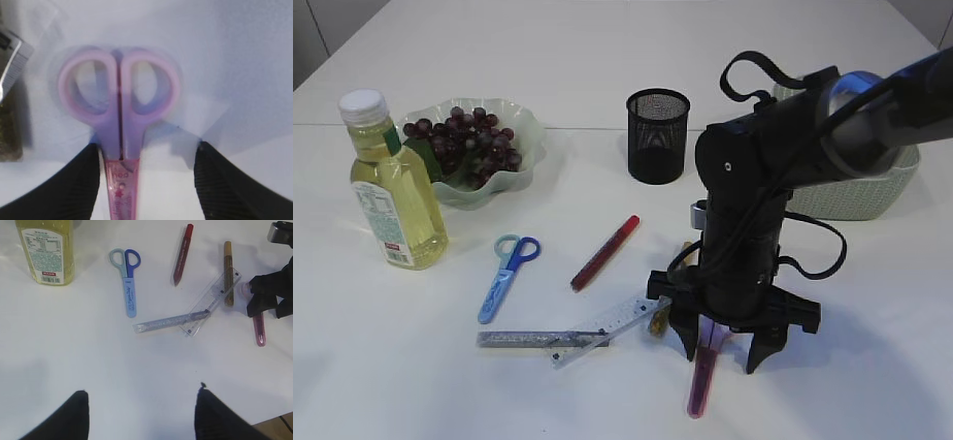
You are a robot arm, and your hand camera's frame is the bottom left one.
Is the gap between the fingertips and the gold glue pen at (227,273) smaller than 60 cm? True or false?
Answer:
true
